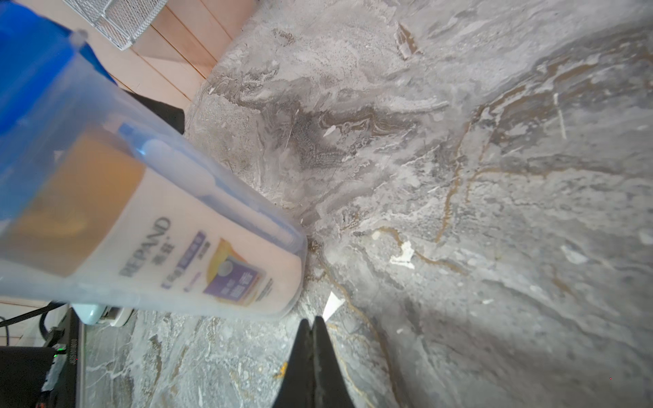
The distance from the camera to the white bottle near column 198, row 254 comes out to 8.8 centimeters.
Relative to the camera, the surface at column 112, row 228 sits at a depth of 6.8 centimeters.
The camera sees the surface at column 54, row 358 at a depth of 26.3 centimeters.
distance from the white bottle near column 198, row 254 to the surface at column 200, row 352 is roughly 12.8 centimeters
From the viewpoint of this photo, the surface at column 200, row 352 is 17.2 centimeters away.
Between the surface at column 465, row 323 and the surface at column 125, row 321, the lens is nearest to the surface at column 465, row 323.
